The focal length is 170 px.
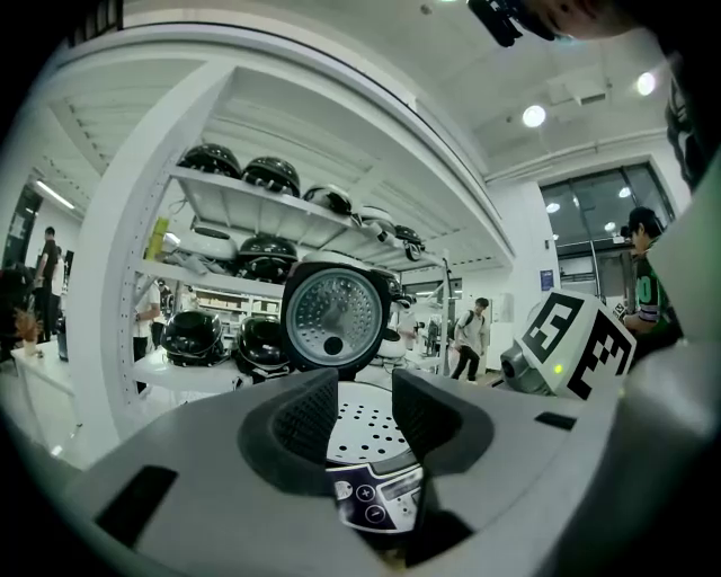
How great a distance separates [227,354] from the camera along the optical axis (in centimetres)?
75.5

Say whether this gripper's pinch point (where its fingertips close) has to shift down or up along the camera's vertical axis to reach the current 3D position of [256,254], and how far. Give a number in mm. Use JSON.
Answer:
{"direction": "up", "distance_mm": 185}

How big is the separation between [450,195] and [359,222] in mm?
1332

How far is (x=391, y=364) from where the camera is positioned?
40.68 inches

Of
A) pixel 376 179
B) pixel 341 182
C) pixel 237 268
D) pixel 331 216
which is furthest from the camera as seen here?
pixel 341 182

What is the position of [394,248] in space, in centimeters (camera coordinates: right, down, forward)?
(22.7, -27.0, 121.9)

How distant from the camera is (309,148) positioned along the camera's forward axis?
1.421 meters

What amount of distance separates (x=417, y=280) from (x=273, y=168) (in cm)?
559.9

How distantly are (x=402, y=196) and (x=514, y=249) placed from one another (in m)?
3.163

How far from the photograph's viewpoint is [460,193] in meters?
1.647

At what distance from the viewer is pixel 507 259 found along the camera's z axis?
122.75 inches

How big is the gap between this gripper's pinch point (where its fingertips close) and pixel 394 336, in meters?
1.128

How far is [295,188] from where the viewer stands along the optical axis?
75.8 cm

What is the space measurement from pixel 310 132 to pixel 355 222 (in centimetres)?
122.4

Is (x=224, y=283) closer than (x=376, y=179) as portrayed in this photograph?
Yes

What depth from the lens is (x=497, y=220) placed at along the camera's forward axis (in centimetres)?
228.1

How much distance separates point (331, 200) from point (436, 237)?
292.6cm

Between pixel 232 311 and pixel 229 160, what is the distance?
16.922 ft

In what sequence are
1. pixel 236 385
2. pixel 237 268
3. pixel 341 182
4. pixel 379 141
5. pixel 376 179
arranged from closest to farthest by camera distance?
1. pixel 236 385
2. pixel 237 268
3. pixel 379 141
4. pixel 376 179
5. pixel 341 182

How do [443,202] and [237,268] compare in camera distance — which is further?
[443,202]

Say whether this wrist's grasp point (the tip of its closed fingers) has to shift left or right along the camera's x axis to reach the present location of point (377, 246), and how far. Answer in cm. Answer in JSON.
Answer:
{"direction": "right", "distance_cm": 9.9}

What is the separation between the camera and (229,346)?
78.0cm

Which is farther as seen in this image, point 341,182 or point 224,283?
point 341,182

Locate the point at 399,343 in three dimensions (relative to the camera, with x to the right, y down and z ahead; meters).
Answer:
(0.244, 0.397, 1.121)

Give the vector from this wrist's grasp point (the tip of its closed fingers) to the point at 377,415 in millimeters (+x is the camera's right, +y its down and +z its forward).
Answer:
(21, 207, 183)

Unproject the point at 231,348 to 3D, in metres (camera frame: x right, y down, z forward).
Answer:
(-0.713, 0.343, 0.755)

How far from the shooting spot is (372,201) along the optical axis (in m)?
2.306
